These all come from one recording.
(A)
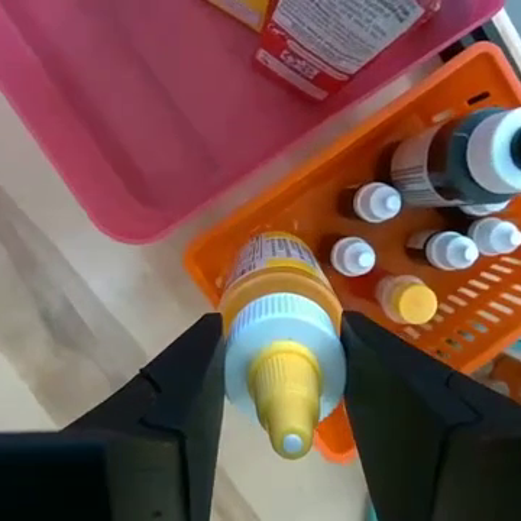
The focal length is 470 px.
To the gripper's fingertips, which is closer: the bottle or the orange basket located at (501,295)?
The bottle.

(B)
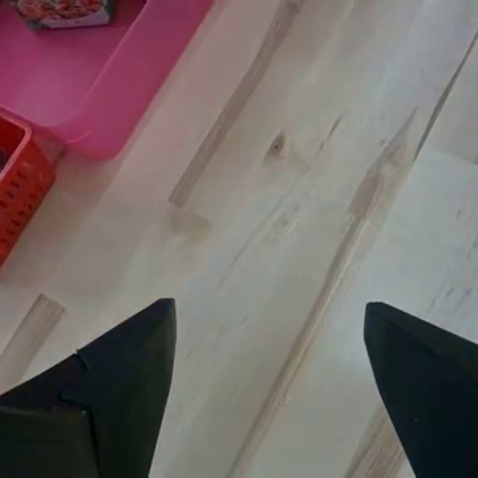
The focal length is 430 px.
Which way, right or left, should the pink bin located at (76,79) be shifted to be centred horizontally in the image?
Right.

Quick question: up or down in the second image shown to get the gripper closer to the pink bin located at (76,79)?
Up.

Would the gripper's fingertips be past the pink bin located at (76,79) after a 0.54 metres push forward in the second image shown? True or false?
True.

